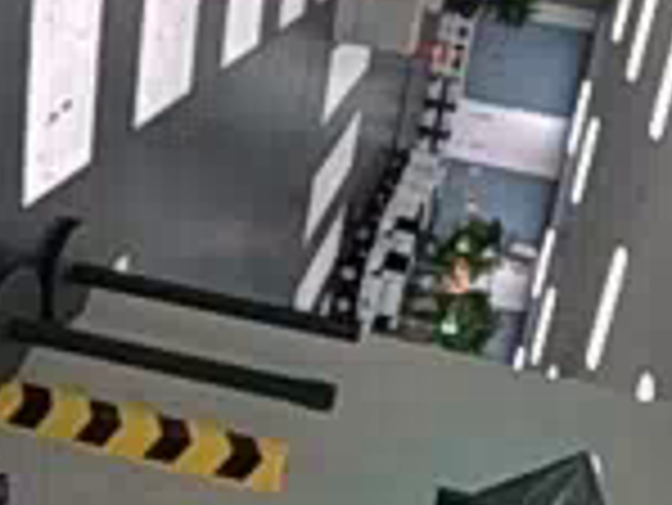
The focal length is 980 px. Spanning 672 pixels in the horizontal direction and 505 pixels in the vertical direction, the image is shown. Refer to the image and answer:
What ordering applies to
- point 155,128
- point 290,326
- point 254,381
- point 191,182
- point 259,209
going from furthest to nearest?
point 259,209
point 191,182
point 155,128
point 290,326
point 254,381

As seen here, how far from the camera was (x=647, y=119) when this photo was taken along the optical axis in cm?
898.6

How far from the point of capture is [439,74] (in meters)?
14.570

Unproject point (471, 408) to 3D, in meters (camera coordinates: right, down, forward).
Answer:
(0.403, 0.456, 2.917)

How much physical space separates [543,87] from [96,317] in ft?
41.218

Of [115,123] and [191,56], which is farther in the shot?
[191,56]

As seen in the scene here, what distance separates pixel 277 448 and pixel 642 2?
374.48 inches

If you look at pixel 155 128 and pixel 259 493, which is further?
pixel 155 128

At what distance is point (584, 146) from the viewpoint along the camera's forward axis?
12875 mm

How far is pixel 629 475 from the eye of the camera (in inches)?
106.61

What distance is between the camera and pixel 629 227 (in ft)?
28.544

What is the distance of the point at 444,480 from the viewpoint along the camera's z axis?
8.478 feet

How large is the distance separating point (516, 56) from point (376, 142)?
4832 mm

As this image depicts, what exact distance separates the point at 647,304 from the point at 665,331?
796mm

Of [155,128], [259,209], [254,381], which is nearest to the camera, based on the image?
[254,381]

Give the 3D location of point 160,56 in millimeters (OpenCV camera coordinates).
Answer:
(-594, -671, 3314)

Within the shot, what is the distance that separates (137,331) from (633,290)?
5781mm

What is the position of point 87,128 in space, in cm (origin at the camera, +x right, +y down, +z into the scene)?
(-71.8, -36.5, 286.2)

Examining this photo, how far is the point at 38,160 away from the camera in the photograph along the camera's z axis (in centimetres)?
258.3

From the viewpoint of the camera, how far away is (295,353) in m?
3.167

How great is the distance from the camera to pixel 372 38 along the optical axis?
6.574 m

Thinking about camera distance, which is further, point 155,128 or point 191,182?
point 191,182

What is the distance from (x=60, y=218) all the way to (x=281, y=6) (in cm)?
239.5
